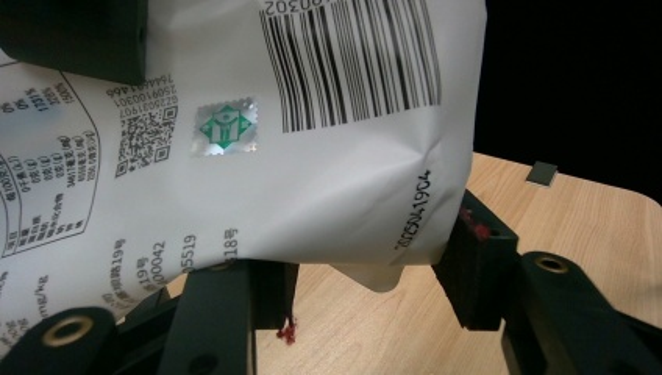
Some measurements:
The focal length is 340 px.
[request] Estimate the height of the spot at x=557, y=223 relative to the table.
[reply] 0.0 centimeters
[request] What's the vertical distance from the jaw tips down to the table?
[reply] 11.1 centimeters
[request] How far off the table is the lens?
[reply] 17.9 centimeters
